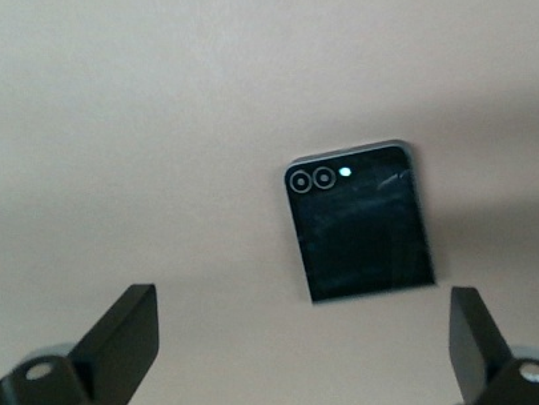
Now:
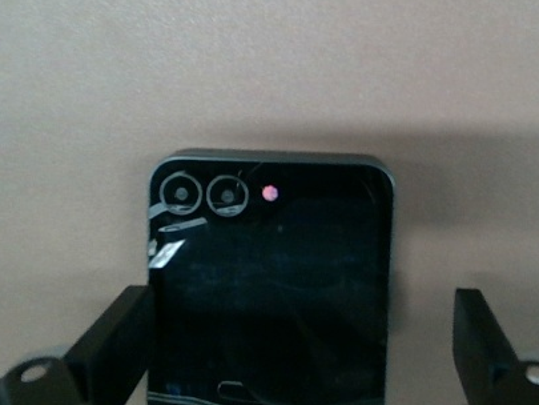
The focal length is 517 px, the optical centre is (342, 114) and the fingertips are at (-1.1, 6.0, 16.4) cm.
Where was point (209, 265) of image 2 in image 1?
[323, 216]
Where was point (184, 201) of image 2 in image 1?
[303, 185]
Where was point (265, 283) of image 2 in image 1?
[353, 219]
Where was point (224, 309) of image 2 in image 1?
[336, 237]
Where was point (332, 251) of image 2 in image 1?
[382, 194]
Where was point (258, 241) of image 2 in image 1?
[345, 198]
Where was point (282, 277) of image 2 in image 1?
[362, 214]
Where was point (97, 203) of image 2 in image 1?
[259, 197]
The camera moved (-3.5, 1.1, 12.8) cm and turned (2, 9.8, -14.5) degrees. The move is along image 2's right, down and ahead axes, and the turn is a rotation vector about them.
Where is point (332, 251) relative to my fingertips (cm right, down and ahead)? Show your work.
Same point in image 1: (382, 194)
Lens distortion: small
Without the rotation = (382, 194) rotated by (-2, -9.8, 14.5) degrees = (270, 209)
Shift in x = 270 - 332 = -62 px
Pixels from centre = 270 - 342 = -72 px
Depth = (focal length * move right - pixels from centre * move ahead) / shift = (517 * (-3.5) - (-72) * 12.8) / (-62) = (-1809.5 - (-921.6)) / (-62) = -887.9 / (-62) = 14.3 cm
Right of the camera = (x - centre x) * depth / focal length = (332 - 342) * 14.3 / 517 = -0.3 cm
Down from the camera = (y - centre y) * depth / focal length = (251 - 114) * 14.3 / 517 = 3.8 cm
From the fingertips = (right, down, depth) - fingertips = (-0.3, 3.8, 14.3) - (-1.1, 6.0, 16.4) = (0.8, -2.2, -2.1) cm
Is that point where the fingertips would close? no
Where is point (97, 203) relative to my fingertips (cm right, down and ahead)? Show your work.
Same point in image 1: (259, 197)
Lens distortion: small
Without the rotation = (259, 197) rotated by (-2, -9.8, 14.5) degrees = (143, 184)
Shift in x = 143 - 97 = 46 px
Pixels from centre = 143 - 342 = -199 px
Depth = (focal length * move right - pixels from centre * move ahead) / shift = (517 * (-3.5) - (-199) * 12.8) / 46 = (-1809.5 - (-2547.2)) / 46 = 737.7 / 46 = 16.0 cm
Right of the camera = (x - centre x) * depth / focal length = (97 - 342) * 16.0 / 517 = -7.6 cm
Down from the camera = (y - centre y) * depth / focal length = (203 - 114) * 16.0 / 517 = 2.8 cm
From the fingertips = (right, down, depth) - fingertips = (-7.6, 2.8, 16.0) - (-1.1, 6.0, 16.4) = (-6.5, -3.2, -0.4) cm
Is that point where the fingertips would close? no
